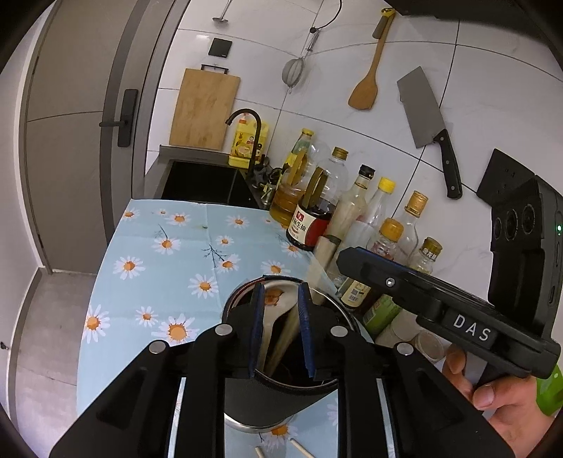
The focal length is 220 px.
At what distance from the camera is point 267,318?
0.168m

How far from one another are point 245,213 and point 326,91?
0.492 metres

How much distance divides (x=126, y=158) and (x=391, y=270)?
3.746 feet

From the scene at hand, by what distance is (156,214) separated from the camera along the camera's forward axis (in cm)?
47.0

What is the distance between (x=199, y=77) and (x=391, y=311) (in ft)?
3.434

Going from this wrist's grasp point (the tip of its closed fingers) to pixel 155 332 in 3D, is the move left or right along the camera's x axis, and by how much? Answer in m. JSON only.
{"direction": "left", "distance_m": 0.177}

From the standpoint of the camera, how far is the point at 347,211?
17.28 inches

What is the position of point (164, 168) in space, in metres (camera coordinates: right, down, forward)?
(-0.455, -0.257, 0.722)

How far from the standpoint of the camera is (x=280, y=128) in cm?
92.2

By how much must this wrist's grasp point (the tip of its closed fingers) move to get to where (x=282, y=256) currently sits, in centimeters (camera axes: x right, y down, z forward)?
(-0.2, 1.2, 36.2)

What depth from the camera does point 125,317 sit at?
238 mm

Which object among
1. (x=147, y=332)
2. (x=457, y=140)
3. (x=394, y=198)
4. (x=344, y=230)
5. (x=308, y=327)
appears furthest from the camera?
(x=344, y=230)

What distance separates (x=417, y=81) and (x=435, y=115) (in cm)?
9.5

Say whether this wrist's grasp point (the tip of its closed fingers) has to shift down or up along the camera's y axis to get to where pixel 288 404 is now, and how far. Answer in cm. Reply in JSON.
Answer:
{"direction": "down", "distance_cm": 7.8}

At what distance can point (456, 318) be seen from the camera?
2.50 inches

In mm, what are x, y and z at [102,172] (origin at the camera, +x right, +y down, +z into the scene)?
(-913, -318, 780)

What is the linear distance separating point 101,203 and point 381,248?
4.172ft

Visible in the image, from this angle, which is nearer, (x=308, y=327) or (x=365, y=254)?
(x=308, y=327)

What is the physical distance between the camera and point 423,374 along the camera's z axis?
0.050 m

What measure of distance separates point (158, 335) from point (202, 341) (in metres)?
0.242

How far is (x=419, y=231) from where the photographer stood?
0.343 meters

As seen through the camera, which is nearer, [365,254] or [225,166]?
[365,254]

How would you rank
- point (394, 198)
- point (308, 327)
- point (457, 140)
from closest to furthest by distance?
point (308, 327) → point (457, 140) → point (394, 198)

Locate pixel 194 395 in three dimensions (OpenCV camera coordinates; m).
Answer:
(-0.025, 0.046, 0.046)

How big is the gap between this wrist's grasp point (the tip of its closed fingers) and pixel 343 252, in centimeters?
4.6

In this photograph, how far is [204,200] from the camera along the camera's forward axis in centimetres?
97.8

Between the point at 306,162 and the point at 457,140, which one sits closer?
the point at 457,140
